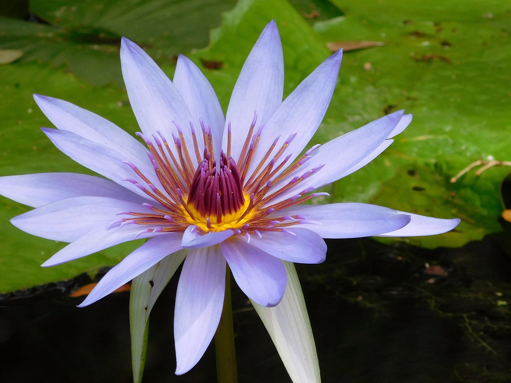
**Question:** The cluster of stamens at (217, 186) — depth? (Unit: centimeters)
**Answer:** About 18.8cm.

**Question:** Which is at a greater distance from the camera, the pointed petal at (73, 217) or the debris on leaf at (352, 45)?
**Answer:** The debris on leaf.

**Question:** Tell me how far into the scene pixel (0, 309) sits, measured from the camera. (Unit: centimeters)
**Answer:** About 23.8cm.

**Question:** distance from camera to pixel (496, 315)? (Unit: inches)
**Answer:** About 9.6in.

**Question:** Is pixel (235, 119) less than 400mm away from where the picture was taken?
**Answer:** Yes.

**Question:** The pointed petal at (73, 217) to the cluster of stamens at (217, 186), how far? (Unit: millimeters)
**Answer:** About 39mm.

